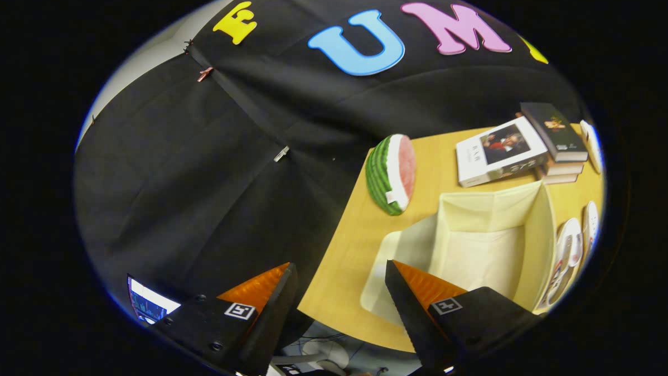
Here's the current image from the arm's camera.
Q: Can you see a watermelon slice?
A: yes
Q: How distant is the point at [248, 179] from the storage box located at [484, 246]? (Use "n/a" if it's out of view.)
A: ~95 cm
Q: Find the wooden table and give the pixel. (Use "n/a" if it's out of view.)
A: [347, 246]
